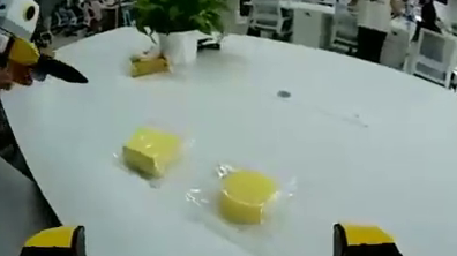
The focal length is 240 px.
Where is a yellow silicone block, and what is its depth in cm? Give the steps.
Location: (246, 194)
Edges: (220, 191), (269, 202)
Span in the image = sqrt((269 - 220)^2 + (202 - 191)^2) = 50 px
Actual span: about 6.8 cm
Distance from the camera = focal length * actual span / span in the image = 240 * 6.8 / 50 = 32.6 cm
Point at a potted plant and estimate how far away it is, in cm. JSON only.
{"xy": [177, 10], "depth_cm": 74.3}
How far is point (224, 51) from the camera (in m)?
1.017
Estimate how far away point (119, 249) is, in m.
0.287
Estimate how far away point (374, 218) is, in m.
0.292
